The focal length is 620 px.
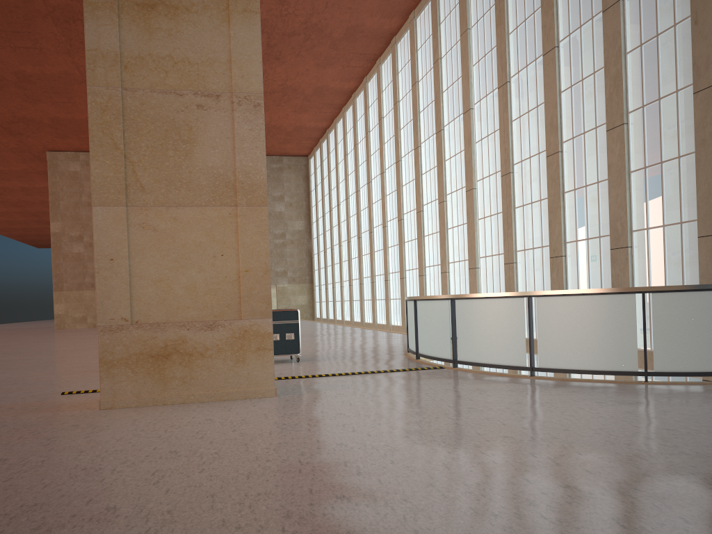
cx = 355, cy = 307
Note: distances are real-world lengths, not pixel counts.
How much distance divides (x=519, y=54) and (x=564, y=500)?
21.7 m

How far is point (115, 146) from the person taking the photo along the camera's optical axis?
10.7 metres

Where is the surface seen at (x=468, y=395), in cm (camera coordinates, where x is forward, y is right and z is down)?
(1061, 195, 153)

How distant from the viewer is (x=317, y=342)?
26125 mm

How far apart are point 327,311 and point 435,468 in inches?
2101

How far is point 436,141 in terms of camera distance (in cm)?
3101

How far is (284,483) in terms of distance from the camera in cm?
588

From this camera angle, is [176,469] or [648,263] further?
[648,263]

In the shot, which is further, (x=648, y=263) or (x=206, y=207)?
(x=648, y=263)

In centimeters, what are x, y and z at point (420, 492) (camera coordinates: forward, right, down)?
(545, 57, 164)

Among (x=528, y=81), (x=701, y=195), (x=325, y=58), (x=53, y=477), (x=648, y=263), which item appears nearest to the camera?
(x=53, y=477)

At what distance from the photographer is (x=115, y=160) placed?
10.7 metres

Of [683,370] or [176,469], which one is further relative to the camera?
[683,370]

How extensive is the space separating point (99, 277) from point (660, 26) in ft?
50.0

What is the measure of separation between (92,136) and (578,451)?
9181 mm

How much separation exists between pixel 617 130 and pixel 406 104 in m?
19.4

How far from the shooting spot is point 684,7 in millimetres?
15364

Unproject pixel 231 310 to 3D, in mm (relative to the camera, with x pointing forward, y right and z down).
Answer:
(11227, -2265, 57)

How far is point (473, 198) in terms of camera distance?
89.1 feet

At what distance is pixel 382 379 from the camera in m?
13.2

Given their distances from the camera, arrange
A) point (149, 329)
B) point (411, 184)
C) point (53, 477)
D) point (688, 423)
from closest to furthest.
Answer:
point (53, 477) → point (688, 423) → point (149, 329) → point (411, 184)

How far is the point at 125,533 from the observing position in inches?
186

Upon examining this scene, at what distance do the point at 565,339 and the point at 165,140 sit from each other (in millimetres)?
8416
